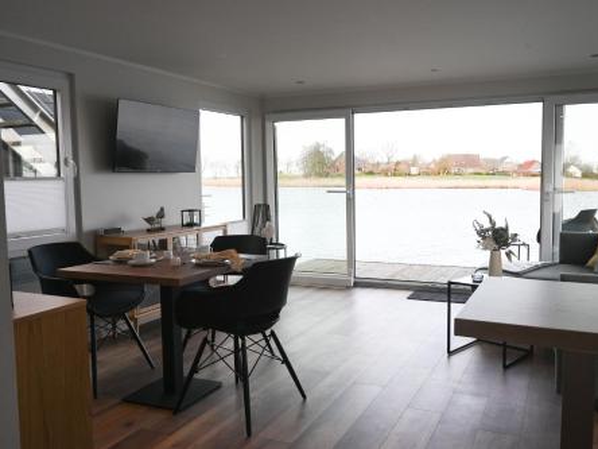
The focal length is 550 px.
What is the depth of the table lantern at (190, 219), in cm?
553.1
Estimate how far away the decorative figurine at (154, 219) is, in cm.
497.3
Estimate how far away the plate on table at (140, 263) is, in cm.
320.7
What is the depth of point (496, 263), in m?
4.162
